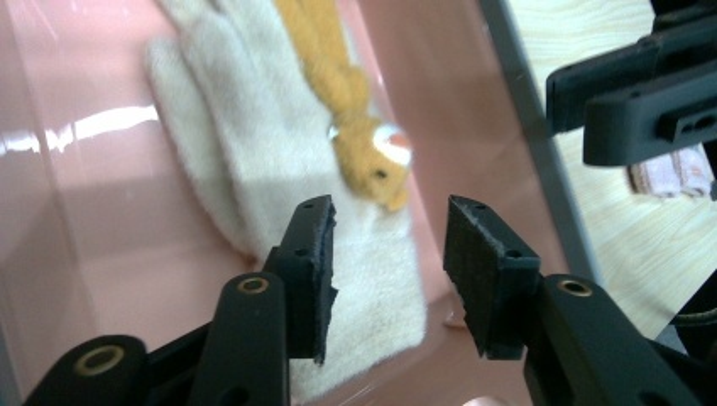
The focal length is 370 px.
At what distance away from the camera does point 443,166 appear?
0.692 ft

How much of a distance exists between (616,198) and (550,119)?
294mm

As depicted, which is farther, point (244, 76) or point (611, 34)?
point (611, 34)

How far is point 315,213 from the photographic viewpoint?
0.100 meters

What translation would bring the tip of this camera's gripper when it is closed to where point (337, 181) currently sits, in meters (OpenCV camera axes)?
(-0.019, -0.015, 0.035)

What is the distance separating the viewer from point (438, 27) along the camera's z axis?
7.62 inches

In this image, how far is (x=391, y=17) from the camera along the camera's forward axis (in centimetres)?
21.8

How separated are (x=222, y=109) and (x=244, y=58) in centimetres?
2.4

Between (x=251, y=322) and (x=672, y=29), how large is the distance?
0.611 ft

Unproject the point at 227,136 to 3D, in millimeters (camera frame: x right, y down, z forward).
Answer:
(-48, -25, 137)

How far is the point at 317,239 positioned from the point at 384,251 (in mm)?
77

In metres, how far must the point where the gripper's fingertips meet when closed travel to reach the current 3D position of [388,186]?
0.047

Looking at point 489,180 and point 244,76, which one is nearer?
point 244,76

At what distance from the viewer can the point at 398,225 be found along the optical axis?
171mm

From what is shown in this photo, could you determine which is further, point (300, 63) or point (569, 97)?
point (300, 63)

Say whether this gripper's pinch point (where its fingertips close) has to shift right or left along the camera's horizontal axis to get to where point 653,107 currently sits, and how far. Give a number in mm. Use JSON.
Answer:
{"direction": "right", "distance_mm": 75}

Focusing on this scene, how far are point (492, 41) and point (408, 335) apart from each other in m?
0.141

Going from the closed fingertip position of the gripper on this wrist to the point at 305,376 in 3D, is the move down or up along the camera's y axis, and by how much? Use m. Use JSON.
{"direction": "down", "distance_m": 0.057}

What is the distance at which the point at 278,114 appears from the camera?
0.145 meters

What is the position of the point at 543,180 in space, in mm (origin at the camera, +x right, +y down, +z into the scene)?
(86, -10, 167)

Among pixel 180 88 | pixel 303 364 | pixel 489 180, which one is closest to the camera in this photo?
pixel 303 364

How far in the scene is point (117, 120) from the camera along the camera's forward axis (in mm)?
155

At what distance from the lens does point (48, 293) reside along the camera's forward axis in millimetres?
133

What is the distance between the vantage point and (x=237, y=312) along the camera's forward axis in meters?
0.065

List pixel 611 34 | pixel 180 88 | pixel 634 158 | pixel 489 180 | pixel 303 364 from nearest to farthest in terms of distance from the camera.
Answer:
pixel 634 158 → pixel 303 364 → pixel 180 88 → pixel 489 180 → pixel 611 34

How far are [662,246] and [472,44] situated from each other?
1.210 feet

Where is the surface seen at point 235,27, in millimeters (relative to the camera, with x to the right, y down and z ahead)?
(-52, -74, 155)
